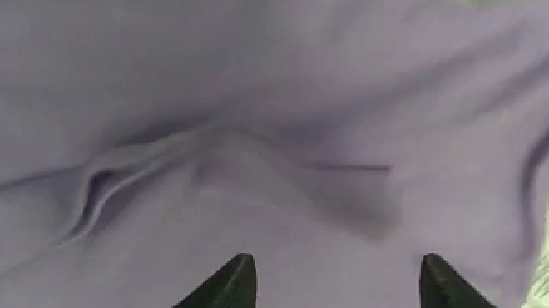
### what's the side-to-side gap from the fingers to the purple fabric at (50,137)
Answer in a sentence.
The left-right offset of the purple fabric at (50,137) with respect to the end effector is 8.9 cm left.

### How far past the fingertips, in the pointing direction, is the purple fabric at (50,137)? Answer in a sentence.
Along where the gripper points, the separation between its tips and the purple fabric at (50,137) is 6.0 cm.

